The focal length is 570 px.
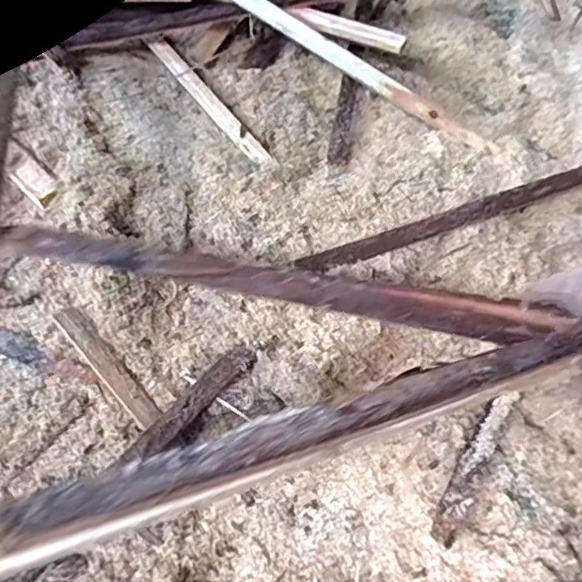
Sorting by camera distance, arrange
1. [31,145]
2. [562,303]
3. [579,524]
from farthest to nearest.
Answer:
[31,145], [579,524], [562,303]

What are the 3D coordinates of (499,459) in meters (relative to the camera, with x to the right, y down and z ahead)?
(0.144, 0.116, 0.393)

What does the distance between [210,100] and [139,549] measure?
1.306 ft

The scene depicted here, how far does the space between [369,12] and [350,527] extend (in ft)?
1.634

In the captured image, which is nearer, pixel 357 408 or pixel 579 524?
pixel 357 408

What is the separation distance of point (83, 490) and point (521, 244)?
0.408 meters

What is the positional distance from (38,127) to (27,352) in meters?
0.233

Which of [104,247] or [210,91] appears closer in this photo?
[104,247]

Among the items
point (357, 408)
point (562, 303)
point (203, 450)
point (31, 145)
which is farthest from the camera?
point (31, 145)

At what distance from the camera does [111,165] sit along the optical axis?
51.1cm

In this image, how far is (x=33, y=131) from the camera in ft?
1.815

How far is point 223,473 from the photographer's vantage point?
22.0cm

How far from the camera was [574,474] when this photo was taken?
0.398 m

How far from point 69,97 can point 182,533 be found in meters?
0.422

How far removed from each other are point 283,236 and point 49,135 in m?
0.261

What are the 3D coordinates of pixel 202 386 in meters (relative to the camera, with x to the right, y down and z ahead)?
(-0.066, 0.072, 0.428)

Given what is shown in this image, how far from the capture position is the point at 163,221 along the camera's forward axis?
49.5cm

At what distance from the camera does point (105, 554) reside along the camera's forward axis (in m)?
0.396

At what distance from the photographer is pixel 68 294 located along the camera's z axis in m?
0.475

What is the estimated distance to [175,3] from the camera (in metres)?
0.563

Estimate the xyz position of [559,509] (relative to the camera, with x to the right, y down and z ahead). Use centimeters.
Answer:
(18.1, 14.7, 38.4)

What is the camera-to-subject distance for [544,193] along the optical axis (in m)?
0.502

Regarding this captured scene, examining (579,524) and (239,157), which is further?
(239,157)
